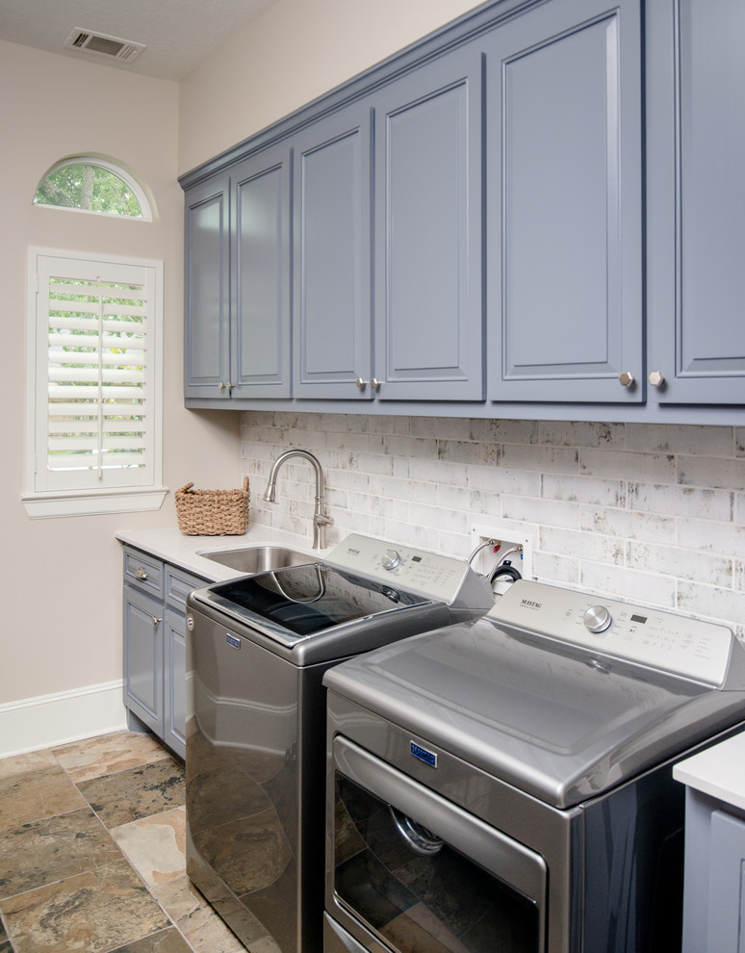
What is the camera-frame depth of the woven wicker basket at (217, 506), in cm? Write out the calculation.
Edges: (175, 505), (249, 505)
Physical span across the line of sight: about 30.9 cm
Apparent span = 249 - 175 = 74 px
Focal length: about 770 px
Depth = focal length * physical span / apparent span = 770 * 30.9 / 74 = 321.5 cm
